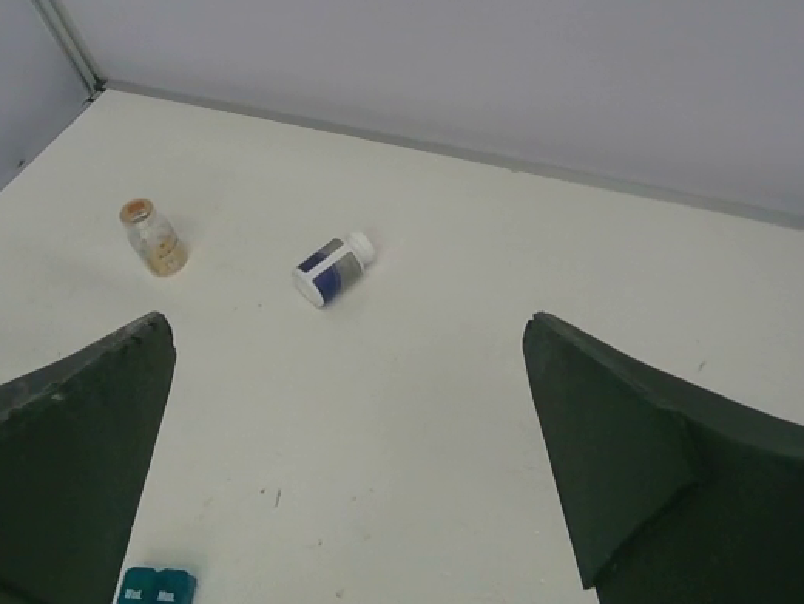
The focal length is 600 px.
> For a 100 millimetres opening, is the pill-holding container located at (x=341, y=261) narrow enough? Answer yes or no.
Yes.
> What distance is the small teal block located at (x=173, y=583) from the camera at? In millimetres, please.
Relative to the camera, the small teal block located at (x=173, y=583) sits at a depth of 493 millimetres.
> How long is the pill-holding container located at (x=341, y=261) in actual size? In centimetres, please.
At full length, the pill-holding container located at (x=341, y=261) measures close to 9.4 centimetres.
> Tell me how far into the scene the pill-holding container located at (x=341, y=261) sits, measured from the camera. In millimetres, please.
The camera sees the pill-holding container located at (x=341, y=261) at a depth of 649 millimetres.
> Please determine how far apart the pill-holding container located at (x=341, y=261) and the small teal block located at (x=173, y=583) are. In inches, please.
Measured in 3D, the distance from the pill-holding container located at (x=341, y=261) to the small teal block located at (x=173, y=583) is 13.2 inches.
